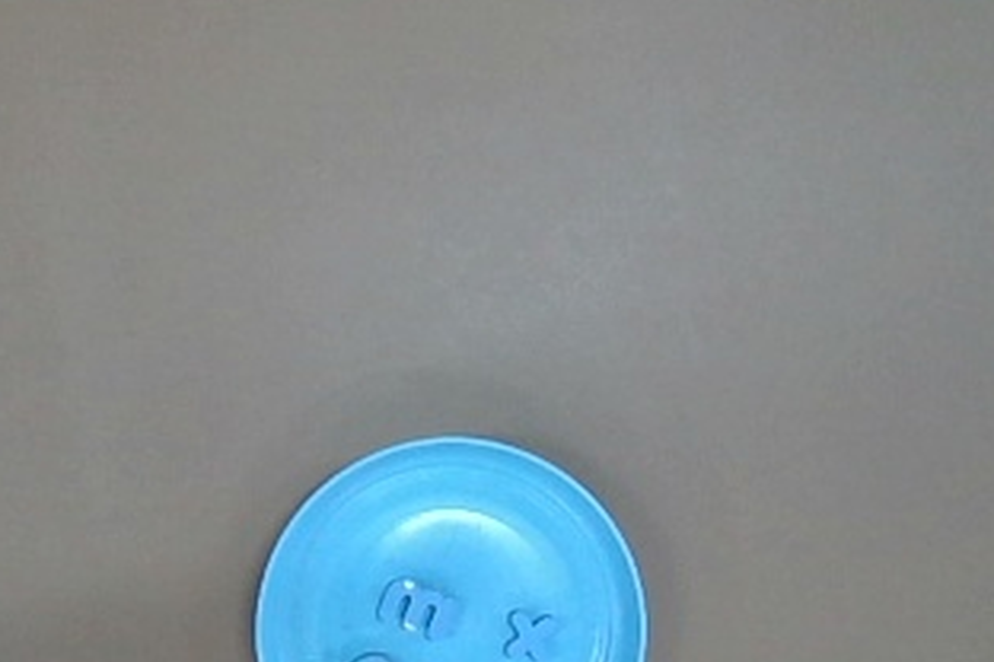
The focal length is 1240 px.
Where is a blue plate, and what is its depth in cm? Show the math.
Position in the image: (450, 603)
Edges: (256, 631), (645, 631)
Apparent size = 645 - 256 = 389 px
Real size ≈ 19.8 cm
Distance from the camera = focal length · real size / apparent size = 1240 · 19.8 / 389 = 63.1 cm
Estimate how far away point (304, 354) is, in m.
0.646
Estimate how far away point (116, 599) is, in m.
0.646
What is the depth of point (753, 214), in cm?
64.8
